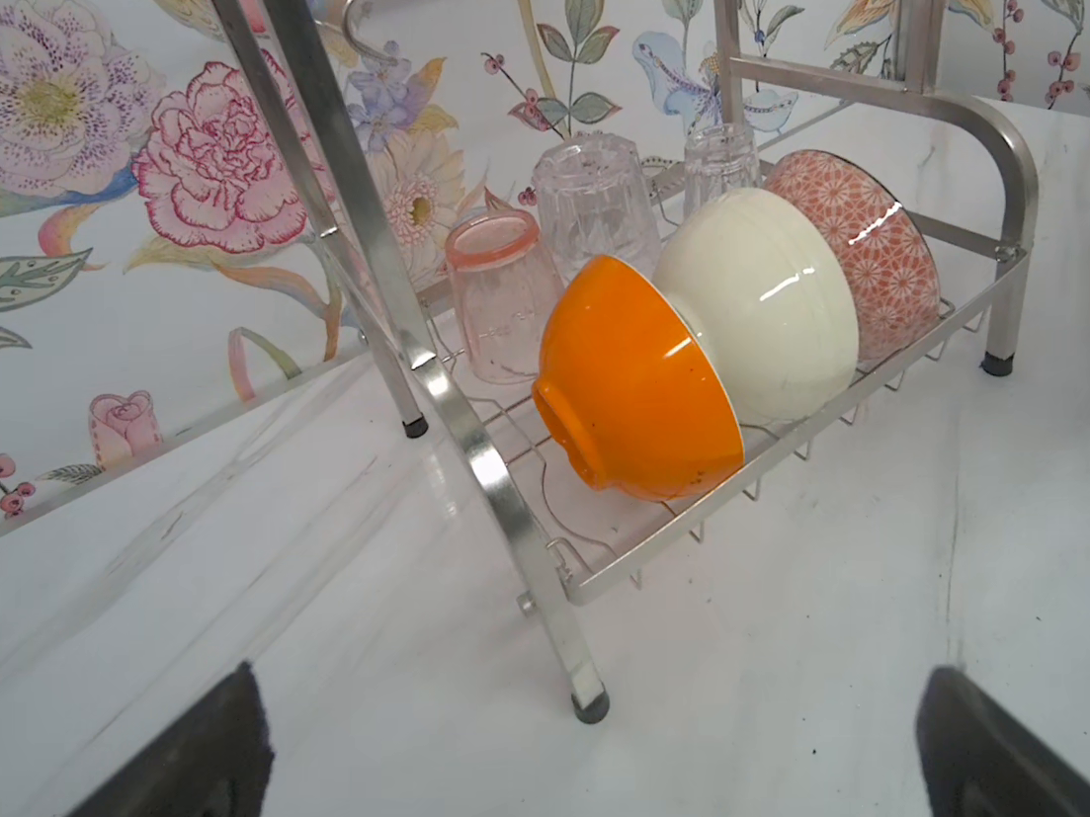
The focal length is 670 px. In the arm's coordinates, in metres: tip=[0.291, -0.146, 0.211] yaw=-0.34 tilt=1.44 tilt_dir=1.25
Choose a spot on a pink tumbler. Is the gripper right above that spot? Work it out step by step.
Pink tumbler: pixel (497, 300)
Spot straight below the gripper: below the image
Offset right in the image ≈ -0.068 m
Offset up in the image ≈ 0.276 m
Image right, in the arm's axes = (cos(yaw), sin(yaw)) = (cos(-0.34), sin(-0.34)) = (0.943, -0.333)
Image up, in the arm's axes = (-sin(yaw), cos(yaw)) = (0.333, 0.943)
Move = offset right × image right + offset up × image up = -0.068 × (0.943, -0.333) + 0.276 × (0.333, 0.943) = (0.028, 0.283) m
Goal = tip + move = (0.291, -0.146) + (0.028, 0.283) = (0.319, 0.137) m
Distance to move = √(0.028² + 0.283²) = 0.284 m
Lined up (within 0.02 m)? 0.284 ≥ 0.02, so no
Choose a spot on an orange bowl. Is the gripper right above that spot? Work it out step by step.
Orange bowl: pixel (629, 390)
Spot straight below the gripper: below the image
Offset right in the image ≈ 0.004 m
Offset up in the image ≈ 0.159 m
Image right, in the arm's axes = (cos(yaw), sin(yaw)) = (cos(-0.34), sin(-0.34)) = (0.943, -0.333)
Image up, in the arm's axes = (-sin(yaw), cos(yaw)) = (0.333, 0.943)
Move = offset right × image right + offset up × image up = 0.004 × (0.943, -0.333) + 0.159 × (0.333, 0.943) = (0.057, 0.149) m
Goal = tip + move = (0.291, -0.146) + (0.057, 0.149) = (0.348, 0.003) m
Distance to move = √(0.057² + 0.149²) = 0.160 m
Lined up (within 0.02 m)? 0.160 ≥ 0.02, so no
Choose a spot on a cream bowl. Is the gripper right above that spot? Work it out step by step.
Cream bowl: pixel (763, 300)
Spot straight below the gripper: below the image
Offset right in the image ≈ 0.066 m
Offset up in the image ≈ 0.196 m
Image right, in the arm's axes = (cos(yaw), sin(yaw)) = (cos(-0.34), sin(-0.34)) = (0.943, -0.333)
Image up, in the arm's axes = (-sin(yaw), cos(yaw)) = (0.333, 0.943)
Move = offset right × image right + offset up × image up = 0.066 × (0.943, -0.333) + 0.196 × (0.333, 0.943) = (0.128, 0.163) m
Goal = tip + move = (0.291, -0.146) + (0.128, 0.163) = (0.419, 0.017) m
Distance to move = √(0.128² + 0.163²) = 0.207 m
Lined up (within 0.02 m)? 0.207 ≥ 0.02, so no
